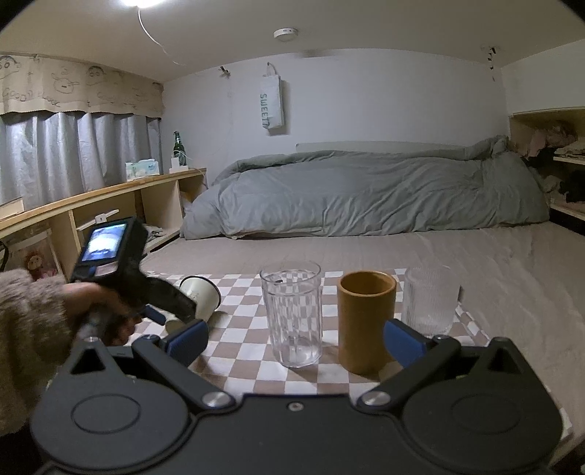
Please determine how far apart point x=508, y=285 and point x=112, y=247 are. I need it in cm.
Answer: 85 centimeters
Estimate how far from the lens point x=180, y=253 is. I need it in cm.
Answer: 103 centimeters
I'm wondering how far point x=392, y=84 is from point x=294, y=244. I need it in cm.
Answer: 110 centimeters
What depth would a depth sensor at the camera report for point x=112, y=247 (cm)?
Answer: 24 centimeters
